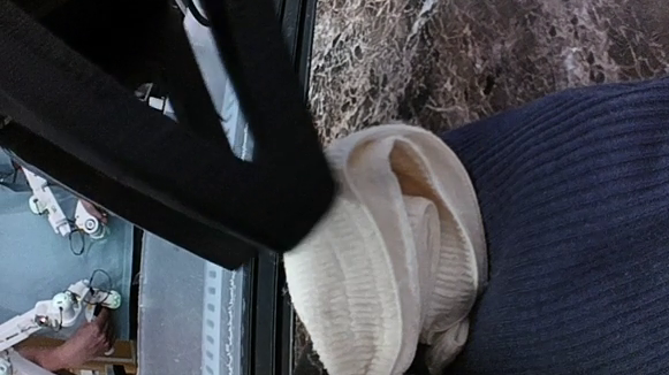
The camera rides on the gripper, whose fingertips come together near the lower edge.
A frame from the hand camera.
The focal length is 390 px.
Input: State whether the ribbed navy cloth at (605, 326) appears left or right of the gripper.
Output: Right.
